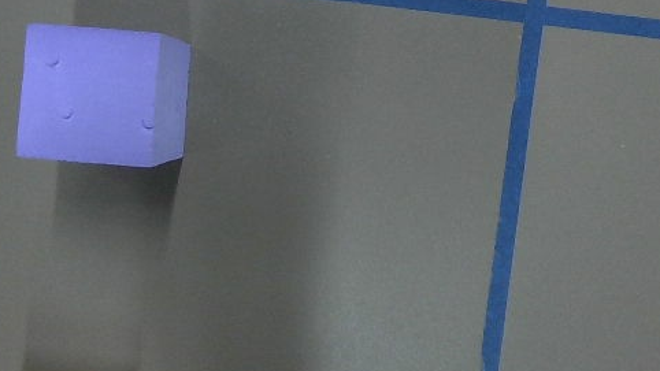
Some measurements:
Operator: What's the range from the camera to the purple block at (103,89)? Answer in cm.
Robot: 28.1 cm
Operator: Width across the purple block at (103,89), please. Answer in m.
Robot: 0.077 m
